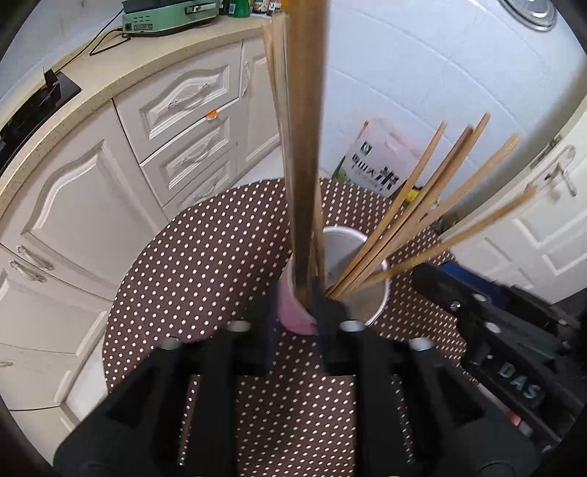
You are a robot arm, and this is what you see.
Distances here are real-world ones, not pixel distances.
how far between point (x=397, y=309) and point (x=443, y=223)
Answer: 88.2 centimeters
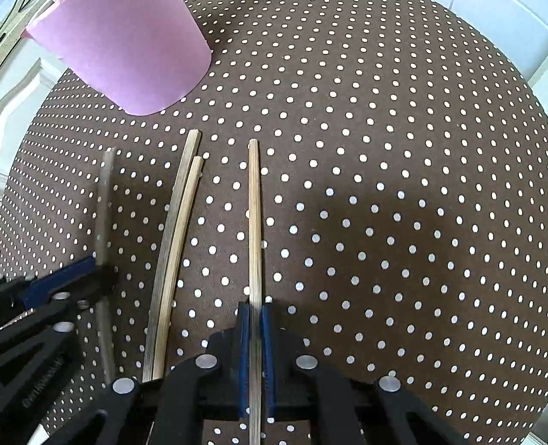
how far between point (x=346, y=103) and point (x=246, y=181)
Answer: 7.1 centimeters
